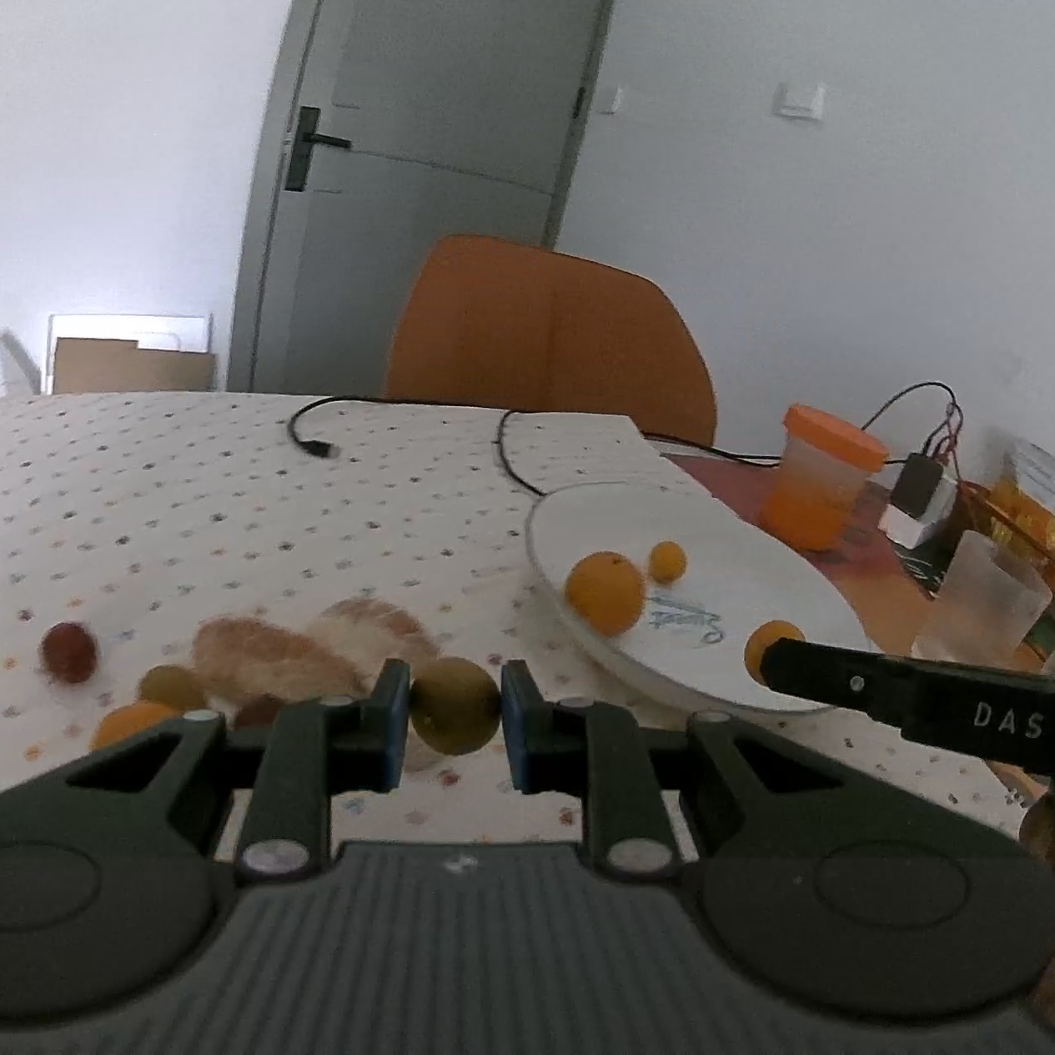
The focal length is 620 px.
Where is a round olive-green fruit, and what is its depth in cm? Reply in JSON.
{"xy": [453, 705], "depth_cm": 13.9}
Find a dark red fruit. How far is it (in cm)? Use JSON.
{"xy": [67, 650], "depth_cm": 19.5}
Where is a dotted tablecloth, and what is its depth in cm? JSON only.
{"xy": [130, 513], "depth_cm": 30.3}
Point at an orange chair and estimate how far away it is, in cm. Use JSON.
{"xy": [548, 339], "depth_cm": 76.8}
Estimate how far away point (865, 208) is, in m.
0.767
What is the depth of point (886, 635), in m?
0.376
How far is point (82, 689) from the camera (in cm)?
20.0
